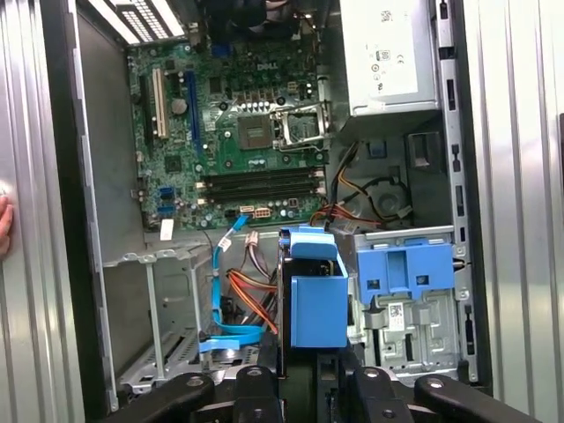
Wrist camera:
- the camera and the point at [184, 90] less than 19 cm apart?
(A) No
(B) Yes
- (A)
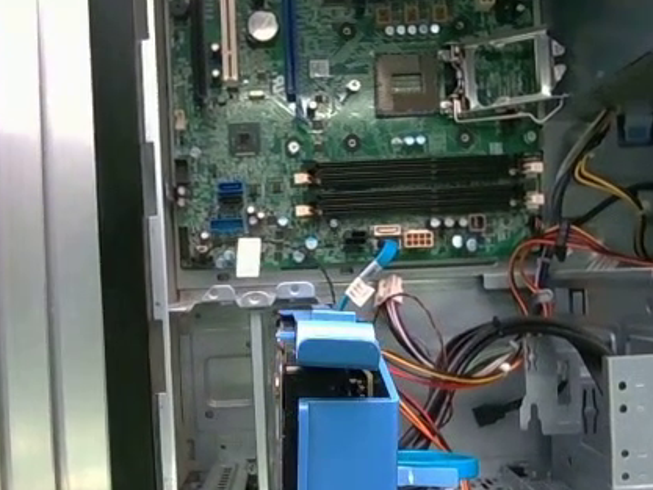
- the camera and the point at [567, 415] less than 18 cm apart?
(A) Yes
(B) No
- (B)
